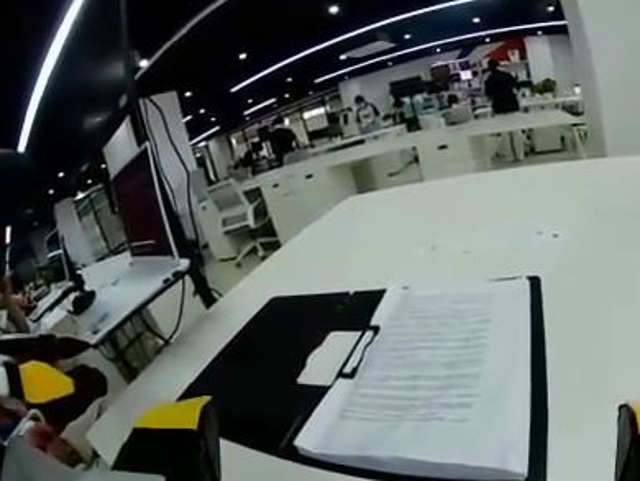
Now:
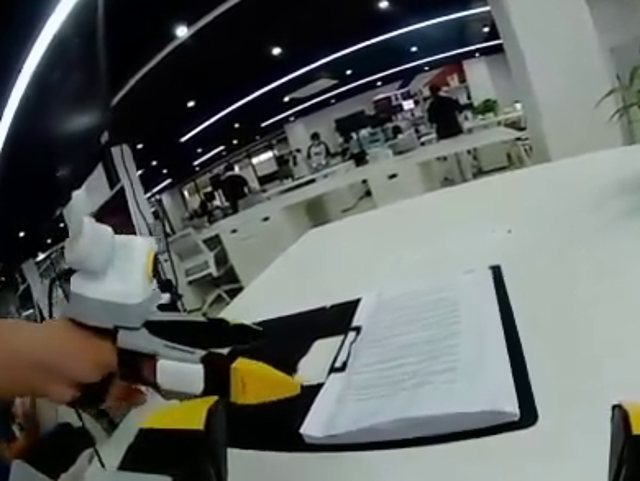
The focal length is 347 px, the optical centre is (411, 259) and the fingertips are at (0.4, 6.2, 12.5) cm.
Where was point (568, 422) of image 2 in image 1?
[578, 479]
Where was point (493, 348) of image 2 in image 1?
[514, 386]
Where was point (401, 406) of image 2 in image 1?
[403, 439]
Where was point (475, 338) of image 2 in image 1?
[498, 370]
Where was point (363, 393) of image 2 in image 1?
[367, 412]
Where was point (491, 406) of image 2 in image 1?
[498, 461]
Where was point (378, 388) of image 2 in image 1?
[384, 410]
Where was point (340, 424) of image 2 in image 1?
[337, 444]
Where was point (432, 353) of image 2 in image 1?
[449, 380]
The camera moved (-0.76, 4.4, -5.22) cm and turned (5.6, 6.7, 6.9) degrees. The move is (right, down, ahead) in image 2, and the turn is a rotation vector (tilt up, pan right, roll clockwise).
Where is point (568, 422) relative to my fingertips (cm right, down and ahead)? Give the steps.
Same point in image 1: (578, 479)
Lens distortion: too large to triangulate
Depth by eye ≈ 24.2 cm
Right of the camera ≈ 12.9 cm
Down from the camera ≈ 13.4 cm
Offset = (right, down, depth) - fingertips = (12.9, 13.4, 24.2) - (0.4, 6.2, 12.5) = (12.5, 7.2, 11.7) cm
Between the fingers? no
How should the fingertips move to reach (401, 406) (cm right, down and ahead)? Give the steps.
Same point in image 1: (403, 439)
Lens distortion: too large to triangulate
Depth by eye ≈ 31.1 cm
Right of the camera ≈ -1.0 cm
Down from the camera ≈ 14.0 cm
Offset = (right, down, depth) - fingertips = (-1.0, 14.0, 31.1) - (0.4, 6.2, 12.5) = (-1.4, 7.8, 18.6) cm
Between the fingers? no
